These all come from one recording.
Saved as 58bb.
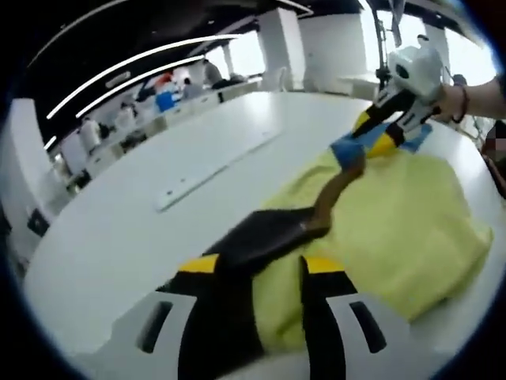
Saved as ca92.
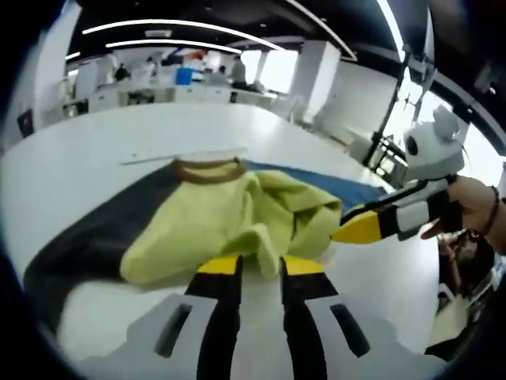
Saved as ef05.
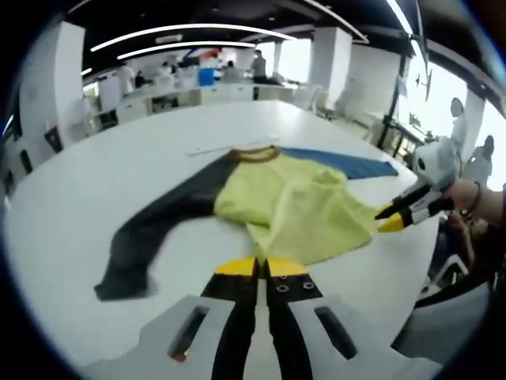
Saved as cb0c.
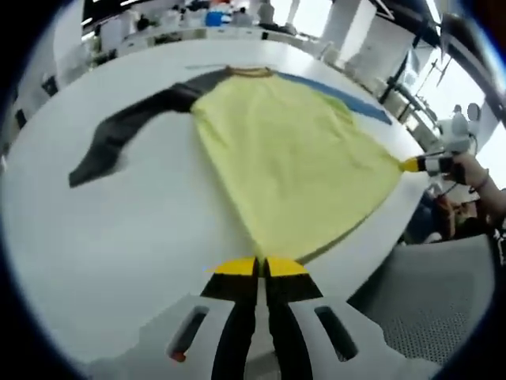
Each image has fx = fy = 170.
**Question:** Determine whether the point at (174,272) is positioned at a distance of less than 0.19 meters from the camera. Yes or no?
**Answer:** yes

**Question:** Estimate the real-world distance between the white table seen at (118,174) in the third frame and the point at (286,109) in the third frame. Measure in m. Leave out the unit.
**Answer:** 0.88

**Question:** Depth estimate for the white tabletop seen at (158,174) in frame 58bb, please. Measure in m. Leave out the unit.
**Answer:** 0.31

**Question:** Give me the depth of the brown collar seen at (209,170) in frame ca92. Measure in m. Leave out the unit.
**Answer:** 0.28

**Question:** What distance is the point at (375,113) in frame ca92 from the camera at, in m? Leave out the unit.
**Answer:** 3.32

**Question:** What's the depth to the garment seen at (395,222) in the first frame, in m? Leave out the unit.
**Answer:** 0.12

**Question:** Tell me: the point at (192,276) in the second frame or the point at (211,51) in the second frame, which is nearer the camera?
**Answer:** point at (192,276) in the second frame

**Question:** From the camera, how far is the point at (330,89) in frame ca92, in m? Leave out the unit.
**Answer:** 4.06

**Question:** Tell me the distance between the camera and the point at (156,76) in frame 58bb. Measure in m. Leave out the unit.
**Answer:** 4.24

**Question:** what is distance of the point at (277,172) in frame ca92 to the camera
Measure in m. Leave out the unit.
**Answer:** 0.21

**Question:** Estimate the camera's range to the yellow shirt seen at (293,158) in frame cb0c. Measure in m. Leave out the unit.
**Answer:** 0.21

